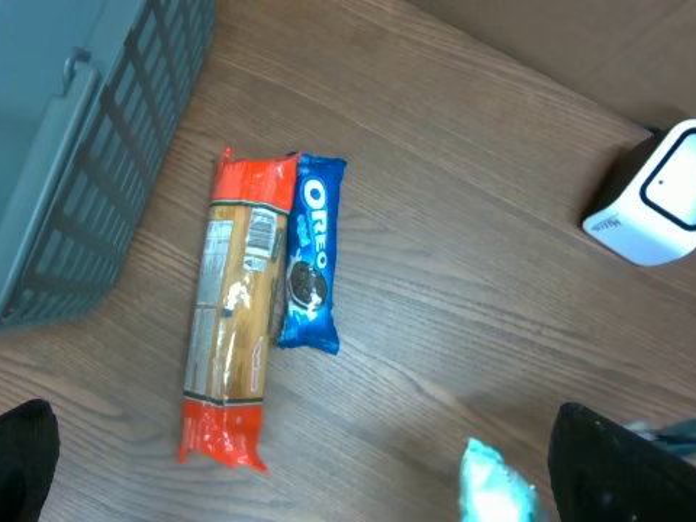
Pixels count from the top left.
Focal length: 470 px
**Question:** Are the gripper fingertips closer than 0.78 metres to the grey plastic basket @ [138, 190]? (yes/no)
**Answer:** yes

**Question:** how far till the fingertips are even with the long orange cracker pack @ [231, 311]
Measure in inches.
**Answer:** 11.2 inches

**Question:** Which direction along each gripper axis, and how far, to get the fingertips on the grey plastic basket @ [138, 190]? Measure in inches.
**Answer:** left: 5.3 inches, down: 1.9 inches, forward: 12.1 inches

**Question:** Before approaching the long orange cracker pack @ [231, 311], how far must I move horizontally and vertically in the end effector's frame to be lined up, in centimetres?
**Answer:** left: 5.9 centimetres, down: 15.1 centimetres

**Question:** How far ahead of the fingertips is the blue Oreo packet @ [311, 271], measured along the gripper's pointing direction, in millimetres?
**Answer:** 324 millimetres

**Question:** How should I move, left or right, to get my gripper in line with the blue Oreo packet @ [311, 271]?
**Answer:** right

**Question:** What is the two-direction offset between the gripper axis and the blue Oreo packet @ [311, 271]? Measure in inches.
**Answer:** right: 0.5 inches, down: 5.2 inches

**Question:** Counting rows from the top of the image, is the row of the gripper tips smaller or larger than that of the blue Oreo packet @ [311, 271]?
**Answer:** larger

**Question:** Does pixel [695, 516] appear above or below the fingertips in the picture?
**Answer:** below

